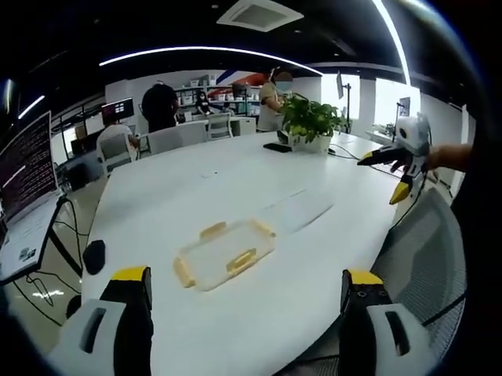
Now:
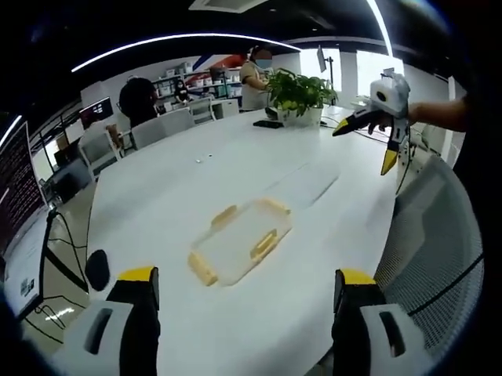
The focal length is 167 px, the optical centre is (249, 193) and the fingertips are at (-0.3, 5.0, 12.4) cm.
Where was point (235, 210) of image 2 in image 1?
[225, 226]
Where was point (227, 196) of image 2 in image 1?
[224, 210]
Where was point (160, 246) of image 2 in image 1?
[153, 247]
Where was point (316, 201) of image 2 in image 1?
[304, 228]
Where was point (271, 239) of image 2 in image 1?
[249, 257]
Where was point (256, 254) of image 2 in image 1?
[233, 268]
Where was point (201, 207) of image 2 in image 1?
[197, 219]
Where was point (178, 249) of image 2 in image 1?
[167, 252]
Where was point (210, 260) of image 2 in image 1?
[193, 266]
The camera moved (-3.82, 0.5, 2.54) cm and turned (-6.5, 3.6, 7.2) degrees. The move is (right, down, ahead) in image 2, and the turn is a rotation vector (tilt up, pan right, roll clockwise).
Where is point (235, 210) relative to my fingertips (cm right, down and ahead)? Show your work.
Same point in image 1: (225, 226)
Lens distortion: small
With the camera's turn undone = (225, 226) rotated by (6.5, -3.6, -7.2) degrees = (218, 210)
Shift in x = 218 - 235 = -17 px
Pixels from centre = 218 - 249 = -31 px
Depth = (focal length × move right - pixels from centre × move ahead) / shift = (167 × (-3.82) - (-31) × 2.54) / (-17) = (-637.94 - (-78.74)) / (-17) = -559.2 / (-17) = 32.9 cm
Right of the camera = (x - centre x) × depth / focal length = (235 - 249) × 32.9 / 167 = -2.8 cm
Down from the camera = (y - centre y) × depth / focal length = (210 - 193) × 32.9 / 167 = 3.3 cm
Offset = (right, down, depth) - fingertips = (-2.8, 3.3, 32.9) - (-0.3, 5.0, 12.4) = (-2.5, -1.7, 20.5) cm
Between the fingers? no
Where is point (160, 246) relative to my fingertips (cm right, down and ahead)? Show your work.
Same point in image 1: (153, 247)
Lens distortion: too large to triangulate
Depth by eye ≈ 27.7 cm
Right of the camera ≈ -17.2 cm
Down from the camera ≈ 10.2 cm
Offset = (right, down, depth) - fingertips = (-17.2, 10.2, 27.7) - (-0.3, 5.0, 12.4) = (-16.9, 5.2, 15.3) cm
Between the fingers? no
